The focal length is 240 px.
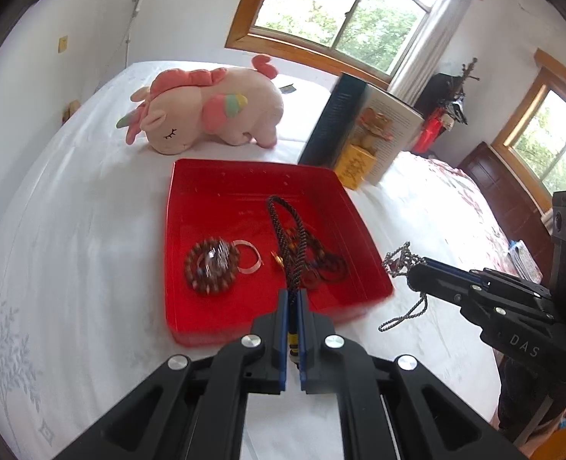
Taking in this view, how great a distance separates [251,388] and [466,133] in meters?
2.959

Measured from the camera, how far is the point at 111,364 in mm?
167

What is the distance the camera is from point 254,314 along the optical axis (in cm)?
26.0

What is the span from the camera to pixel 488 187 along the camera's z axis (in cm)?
172.0

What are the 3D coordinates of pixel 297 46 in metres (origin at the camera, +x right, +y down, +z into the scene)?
(0.098, -1.408, 1.397)

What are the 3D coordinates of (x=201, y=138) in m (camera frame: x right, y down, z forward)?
(-0.168, -0.189, 0.439)

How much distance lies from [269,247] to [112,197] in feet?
0.851

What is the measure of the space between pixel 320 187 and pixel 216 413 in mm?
378

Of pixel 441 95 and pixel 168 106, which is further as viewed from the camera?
pixel 441 95

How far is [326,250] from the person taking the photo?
35.0 cm

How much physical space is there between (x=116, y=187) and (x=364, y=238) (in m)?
0.389

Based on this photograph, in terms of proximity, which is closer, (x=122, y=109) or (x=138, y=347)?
(x=138, y=347)

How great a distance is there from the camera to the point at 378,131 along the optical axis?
0.409 m

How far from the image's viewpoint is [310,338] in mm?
80

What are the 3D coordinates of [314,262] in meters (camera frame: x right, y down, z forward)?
(0.044, 0.045, 0.324)

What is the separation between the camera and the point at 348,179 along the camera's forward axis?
1.569 feet

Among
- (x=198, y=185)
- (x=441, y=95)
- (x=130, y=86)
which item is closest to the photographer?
(x=198, y=185)

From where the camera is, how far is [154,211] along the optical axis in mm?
303

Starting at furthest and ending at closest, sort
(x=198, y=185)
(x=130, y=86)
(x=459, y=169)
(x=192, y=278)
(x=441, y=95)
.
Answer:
(x=459, y=169) > (x=441, y=95) > (x=130, y=86) > (x=198, y=185) > (x=192, y=278)

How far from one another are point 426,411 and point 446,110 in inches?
102.91

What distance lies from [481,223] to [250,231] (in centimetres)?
218.0

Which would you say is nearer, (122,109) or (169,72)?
(169,72)

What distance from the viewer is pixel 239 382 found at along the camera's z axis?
2.32 inches
